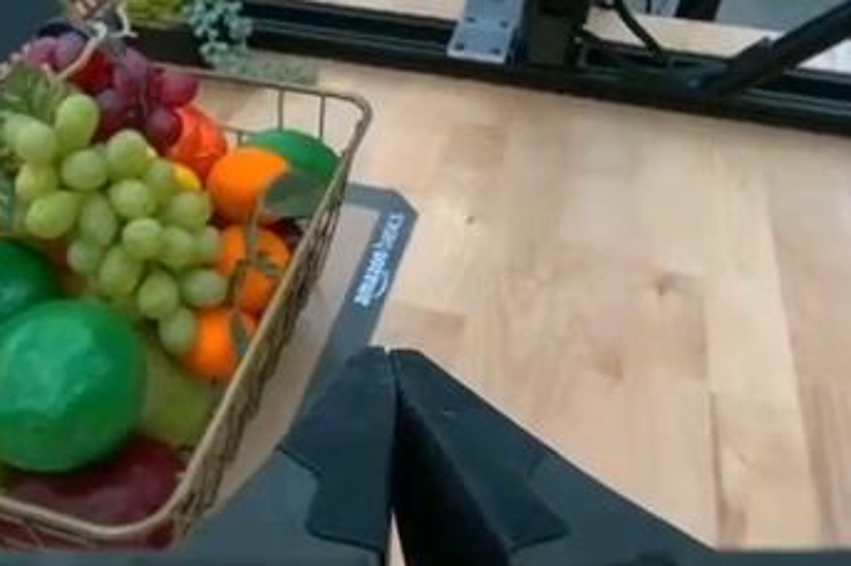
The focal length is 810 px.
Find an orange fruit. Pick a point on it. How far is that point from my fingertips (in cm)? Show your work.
Where the fingertips would meet: at (386, 393), depth ~ 11.0 cm
Orange fruit: at (214, 356), depth ~ 36.4 cm
Ahead = object depth - fingertip depth = 36.4 - 11.0 = 25.4 cm
Right of the fingertips ~ -5.4 cm
Down from the fingertips ~ 2.8 cm
Total distance = sqrt(ahead**2 + right**2 + down**2) = sqrt(25.4**2 + (-5.4)**2 + 2.8**2) = 26.1 cm
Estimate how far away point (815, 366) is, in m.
0.46
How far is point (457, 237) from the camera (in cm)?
54.7
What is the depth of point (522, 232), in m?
0.55
